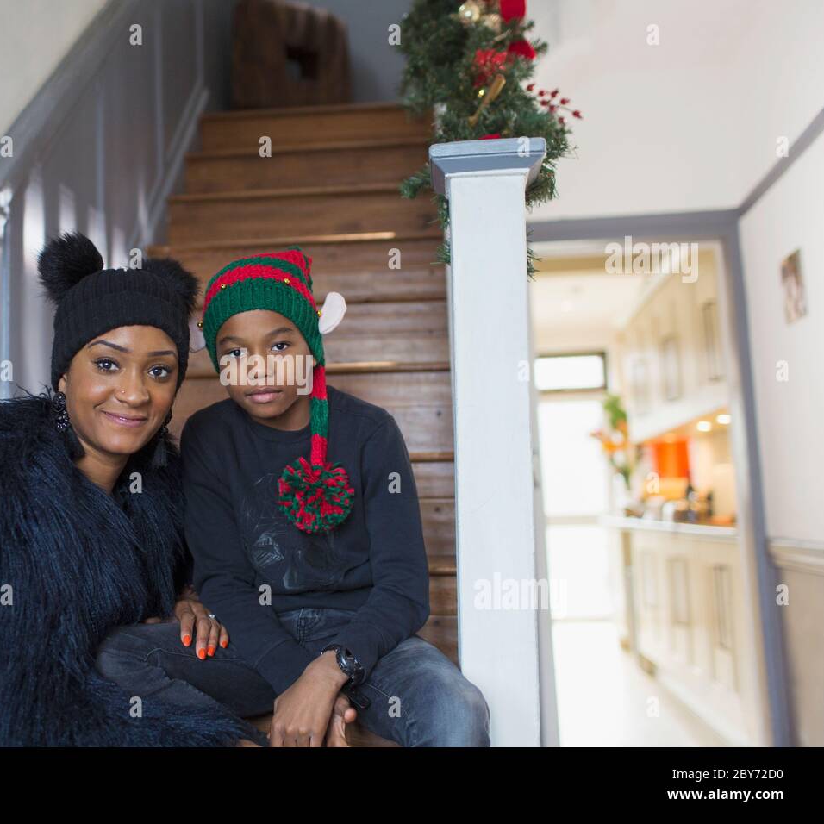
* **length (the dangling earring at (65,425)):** 0.3ft
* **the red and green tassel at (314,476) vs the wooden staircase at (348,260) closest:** the red and green tassel
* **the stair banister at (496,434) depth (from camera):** 5.3ft
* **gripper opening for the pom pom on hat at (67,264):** 0.3ft
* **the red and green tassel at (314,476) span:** 0.7ft
